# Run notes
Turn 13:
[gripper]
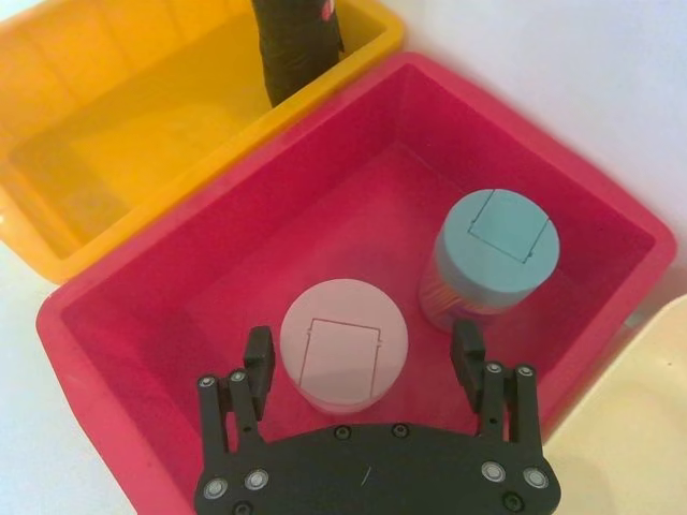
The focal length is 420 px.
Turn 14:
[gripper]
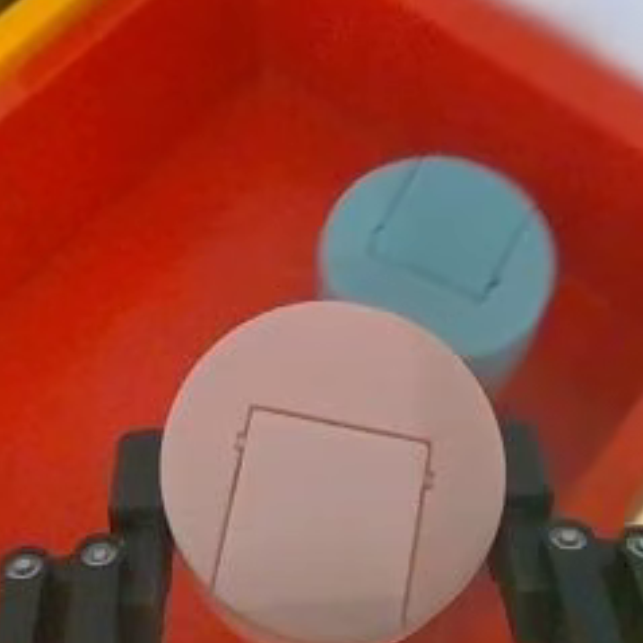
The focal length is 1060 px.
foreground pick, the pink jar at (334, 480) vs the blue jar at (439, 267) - The pink jar
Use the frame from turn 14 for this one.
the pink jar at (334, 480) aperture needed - 0.05m
